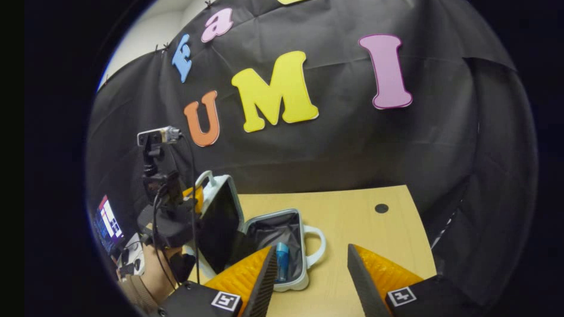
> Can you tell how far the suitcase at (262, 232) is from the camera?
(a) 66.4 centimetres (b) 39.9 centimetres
(a) 66.4 centimetres
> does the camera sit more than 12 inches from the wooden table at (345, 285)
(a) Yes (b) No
(a) Yes
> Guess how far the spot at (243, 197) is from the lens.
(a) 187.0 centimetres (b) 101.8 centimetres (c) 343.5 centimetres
(b) 101.8 centimetres
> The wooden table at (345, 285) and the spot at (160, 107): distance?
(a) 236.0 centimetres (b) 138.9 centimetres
(b) 138.9 centimetres
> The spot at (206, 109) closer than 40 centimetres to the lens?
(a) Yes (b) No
(b) No
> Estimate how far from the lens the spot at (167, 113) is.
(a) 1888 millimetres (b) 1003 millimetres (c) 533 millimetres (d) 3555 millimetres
(b) 1003 millimetres
